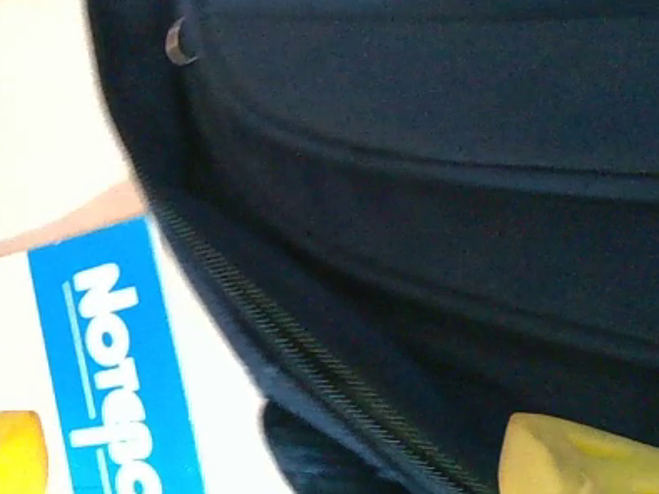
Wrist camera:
Which is the more faraway one, the spot at (391, 444) or the blue-and-white notebook at (110, 409)?
1) the blue-and-white notebook at (110, 409)
2) the spot at (391, 444)
1
Give me the range from the camera to the spot at (316, 266).
1) 16 centimeters
2) 8 centimeters
3) 11 centimeters
1
Could you figure out which of the spot at (25, 332) and the spot at (586, 157) is farther away?
1) the spot at (25, 332)
2) the spot at (586, 157)
1
